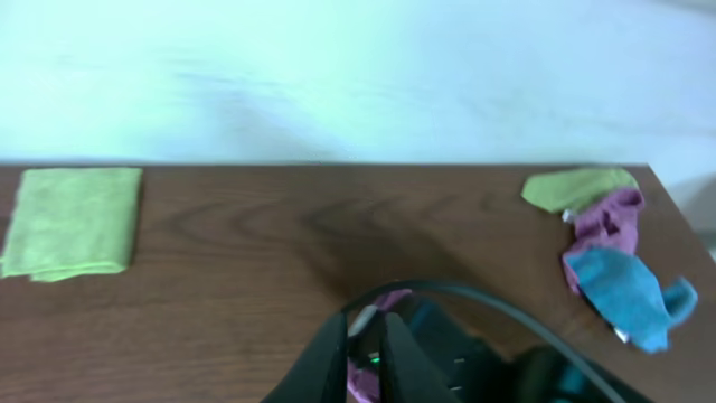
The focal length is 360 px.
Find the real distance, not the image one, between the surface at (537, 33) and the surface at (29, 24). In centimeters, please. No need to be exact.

Close to 61 centimeters.

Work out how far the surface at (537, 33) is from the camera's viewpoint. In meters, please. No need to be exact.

Close to 0.51 meters.

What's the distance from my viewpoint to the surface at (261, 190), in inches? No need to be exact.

The camera is 23 inches from the surface at (261, 190).

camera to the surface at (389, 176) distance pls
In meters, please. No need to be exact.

Maybe 0.66 meters.

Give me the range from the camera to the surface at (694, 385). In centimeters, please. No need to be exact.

62 centimeters from the camera.

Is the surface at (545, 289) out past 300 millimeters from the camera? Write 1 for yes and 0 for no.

1

